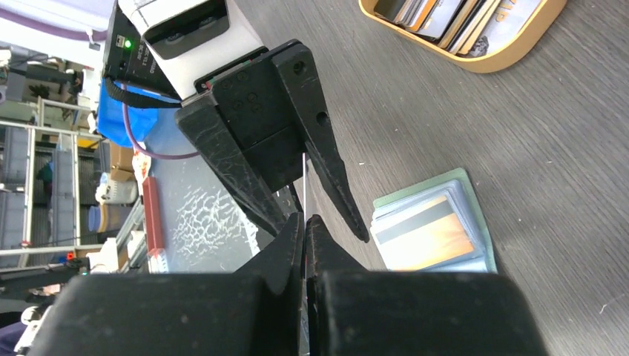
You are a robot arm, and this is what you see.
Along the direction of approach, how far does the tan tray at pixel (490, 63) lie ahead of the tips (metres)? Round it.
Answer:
0.16 m
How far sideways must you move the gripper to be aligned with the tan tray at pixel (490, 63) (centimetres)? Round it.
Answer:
15 cm to the right
